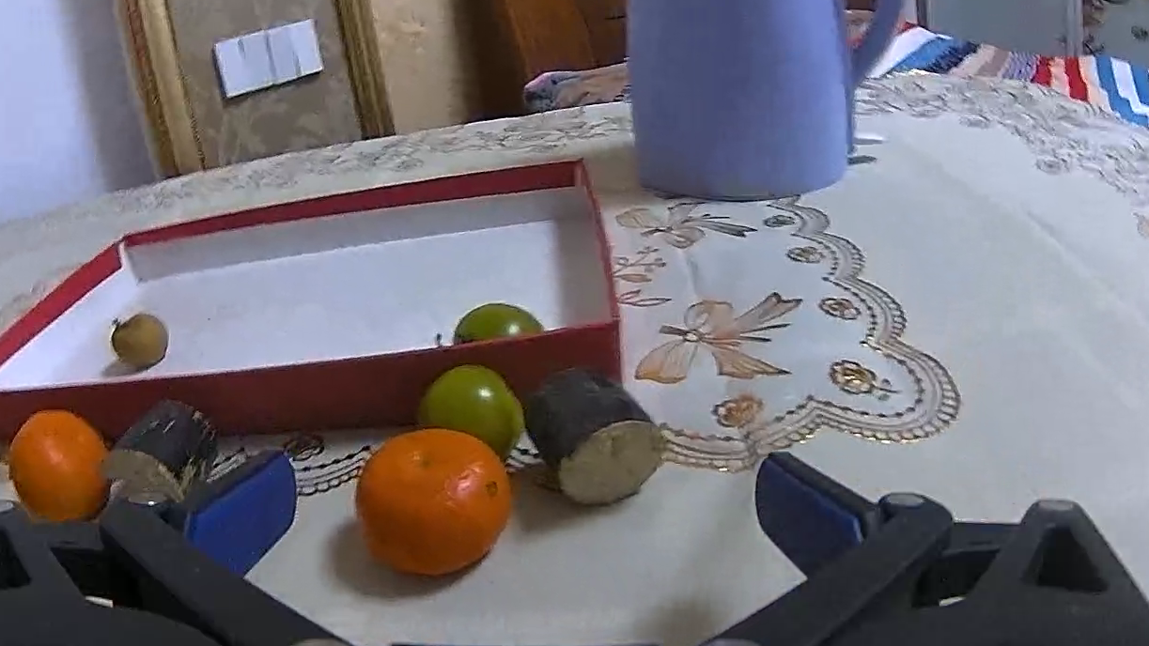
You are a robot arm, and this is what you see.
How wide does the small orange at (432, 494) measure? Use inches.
1.7 inches
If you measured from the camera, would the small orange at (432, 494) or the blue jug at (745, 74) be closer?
the small orange
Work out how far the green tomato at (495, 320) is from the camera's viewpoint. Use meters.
0.256 meters
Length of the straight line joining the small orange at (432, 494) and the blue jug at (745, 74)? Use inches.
12.6 inches
